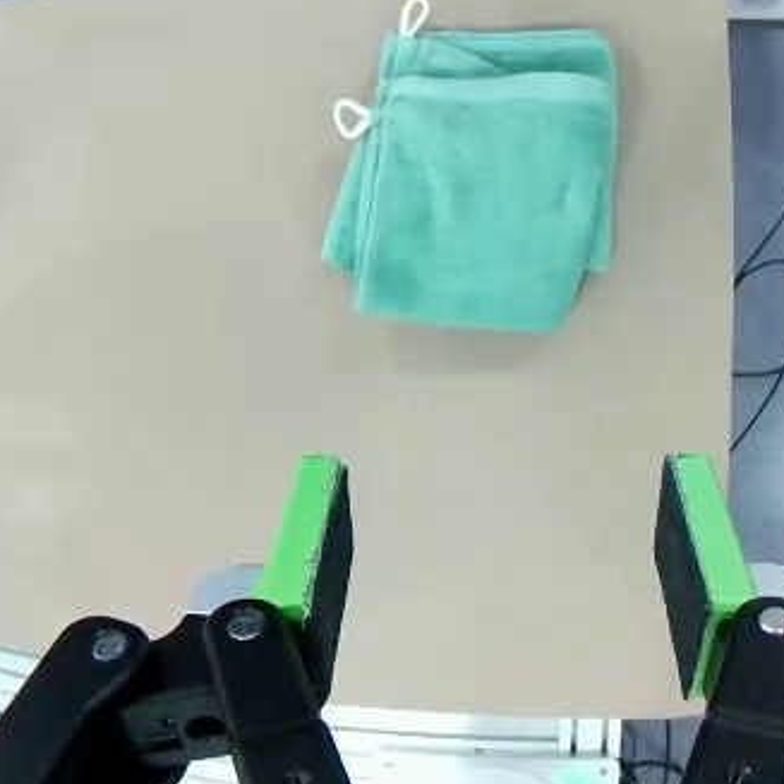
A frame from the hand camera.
- width (the light-green terry cloth towel @ [471, 221]) (cm): 19
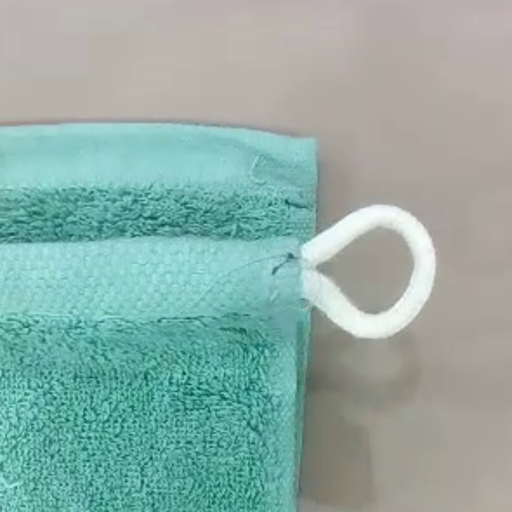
- width (the small white loop tag @ [327, 295]) (cm): 3
